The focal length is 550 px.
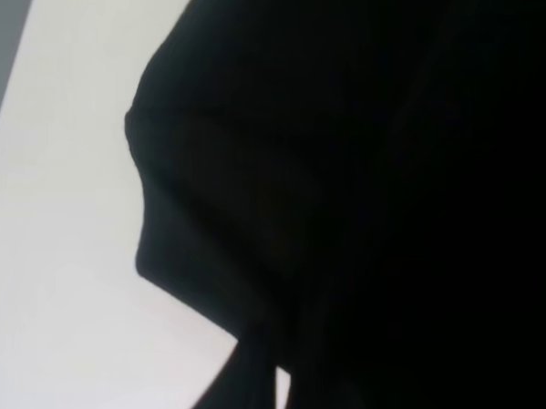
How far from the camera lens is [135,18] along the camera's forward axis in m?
0.184

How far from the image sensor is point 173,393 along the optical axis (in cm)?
17.4

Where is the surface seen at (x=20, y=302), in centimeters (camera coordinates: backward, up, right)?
(-21.8, -3.8, -9.8)

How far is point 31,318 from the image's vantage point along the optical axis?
21.4cm

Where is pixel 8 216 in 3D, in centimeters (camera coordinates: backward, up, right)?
(-22.2, -0.5, -10.5)

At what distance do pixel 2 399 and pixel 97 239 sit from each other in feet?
0.283

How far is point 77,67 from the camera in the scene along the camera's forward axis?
199 mm

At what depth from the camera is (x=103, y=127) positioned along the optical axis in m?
0.192

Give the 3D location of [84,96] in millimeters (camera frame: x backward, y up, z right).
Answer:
(-197, 38, -67)

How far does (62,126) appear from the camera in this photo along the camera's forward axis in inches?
8.02

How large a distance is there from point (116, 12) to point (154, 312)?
10.2 centimetres

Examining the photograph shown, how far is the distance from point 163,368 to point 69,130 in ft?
0.299

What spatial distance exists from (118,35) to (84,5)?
0.022 metres

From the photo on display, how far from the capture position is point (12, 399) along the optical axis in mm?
220

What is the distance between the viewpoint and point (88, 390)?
0.195m

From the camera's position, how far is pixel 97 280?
194mm

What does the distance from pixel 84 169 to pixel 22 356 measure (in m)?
0.080
